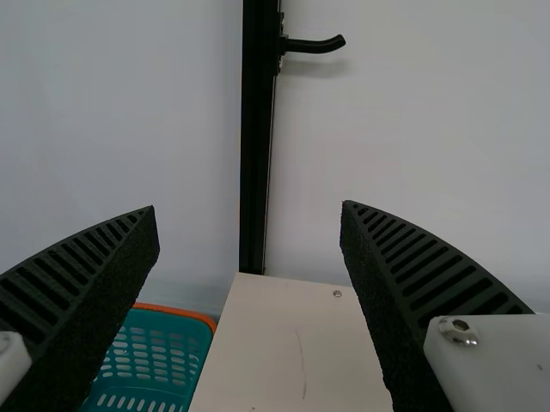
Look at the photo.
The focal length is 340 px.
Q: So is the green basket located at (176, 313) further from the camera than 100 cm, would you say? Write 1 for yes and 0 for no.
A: 0
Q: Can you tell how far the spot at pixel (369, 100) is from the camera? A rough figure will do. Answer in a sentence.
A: The spot at pixel (369, 100) has a depth from the camera of 46 cm.
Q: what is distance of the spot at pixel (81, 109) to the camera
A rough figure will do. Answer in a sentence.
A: The spot at pixel (81, 109) appears at a camera distance of 50 cm.
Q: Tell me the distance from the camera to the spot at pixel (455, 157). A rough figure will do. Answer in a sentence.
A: The distance between the lens and the spot at pixel (455, 157) is 49 cm.
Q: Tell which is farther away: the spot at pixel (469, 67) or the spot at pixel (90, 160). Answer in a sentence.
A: As for the spot at pixel (469, 67) and the spot at pixel (90, 160), the farther away is the spot at pixel (90, 160).
